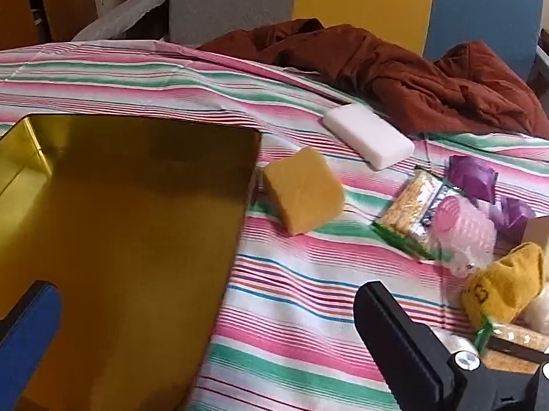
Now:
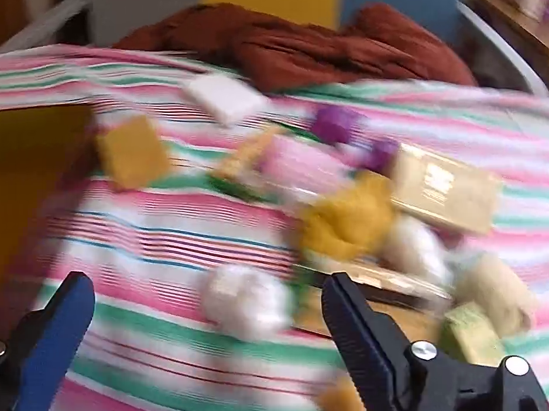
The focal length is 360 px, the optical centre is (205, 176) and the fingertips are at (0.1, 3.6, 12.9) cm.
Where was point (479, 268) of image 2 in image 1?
out of view
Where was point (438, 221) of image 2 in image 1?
out of view
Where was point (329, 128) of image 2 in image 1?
[473, 183]
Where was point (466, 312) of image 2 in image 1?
out of view
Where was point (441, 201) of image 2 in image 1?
out of view
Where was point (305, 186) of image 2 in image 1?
[476, 247]
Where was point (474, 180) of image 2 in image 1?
out of view
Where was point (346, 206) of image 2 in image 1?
[513, 273]
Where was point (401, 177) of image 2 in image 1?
[544, 244]
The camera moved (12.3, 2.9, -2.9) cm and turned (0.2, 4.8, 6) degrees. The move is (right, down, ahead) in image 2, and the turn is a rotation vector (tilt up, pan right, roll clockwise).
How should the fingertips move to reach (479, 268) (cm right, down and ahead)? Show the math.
Same point in image 1: out of view, so can't triangulate
Depth by eye ≈ 19.8 cm
Right of the camera ≈ 19.7 cm
Down from the camera ≈ 6.6 cm
Offset = (right, down, depth) - fingertips = (19.7, 6.6, 19.8) - (0.1, 3.6, 12.9) = (19.6, 3.0, 6.9) cm
Between the fingers? no
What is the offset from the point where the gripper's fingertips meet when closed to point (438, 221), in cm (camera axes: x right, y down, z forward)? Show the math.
Same point in image 1: out of view, so can't triangulate
Depth by eye ≈ 23.3 cm
Right of the camera ≈ 17.8 cm
Down from the camera ≈ 3.4 cm
Offset = (right, down, depth) - fingertips = (17.8, 3.4, 23.3) - (0.1, 3.6, 12.9) = (17.7, -0.2, 10.4) cm
Between the fingers? no
